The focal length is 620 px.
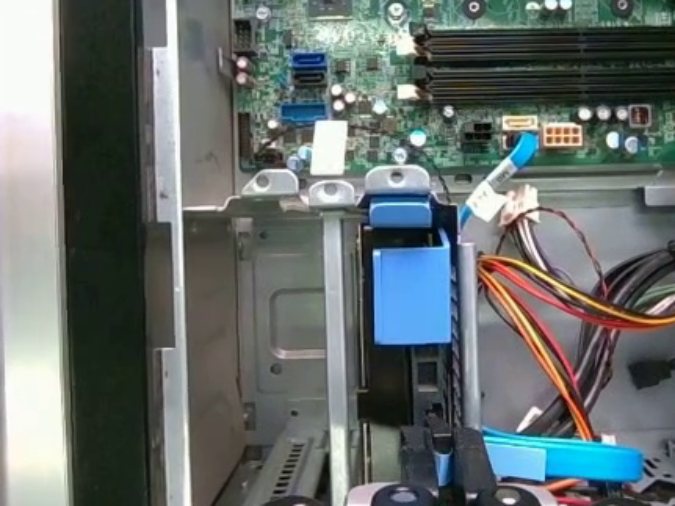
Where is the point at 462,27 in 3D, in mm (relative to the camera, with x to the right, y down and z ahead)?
(63, -113, 300)

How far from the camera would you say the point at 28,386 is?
35.0 cm

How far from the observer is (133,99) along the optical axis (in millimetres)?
156

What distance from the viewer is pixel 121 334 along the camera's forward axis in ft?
0.524

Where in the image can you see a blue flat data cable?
[558,459]

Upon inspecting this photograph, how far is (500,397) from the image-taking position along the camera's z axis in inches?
12.66

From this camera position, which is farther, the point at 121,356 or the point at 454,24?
the point at 454,24

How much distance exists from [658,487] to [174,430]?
22.8 centimetres

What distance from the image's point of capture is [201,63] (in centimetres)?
26.9

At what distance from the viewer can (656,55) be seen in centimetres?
28.7

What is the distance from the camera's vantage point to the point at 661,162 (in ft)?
0.972

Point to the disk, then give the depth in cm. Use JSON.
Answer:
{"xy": [412, 306], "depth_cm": 16.9}

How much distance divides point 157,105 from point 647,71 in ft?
0.794

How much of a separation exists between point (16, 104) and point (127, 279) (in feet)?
0.767

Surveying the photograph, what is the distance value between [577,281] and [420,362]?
0.172m

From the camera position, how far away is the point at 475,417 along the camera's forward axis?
17.9 centimetres

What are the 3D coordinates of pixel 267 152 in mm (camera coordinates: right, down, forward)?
(-34, -50, 308)

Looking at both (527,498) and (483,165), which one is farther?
(483,165)

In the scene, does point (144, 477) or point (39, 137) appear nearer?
point (144, 477)
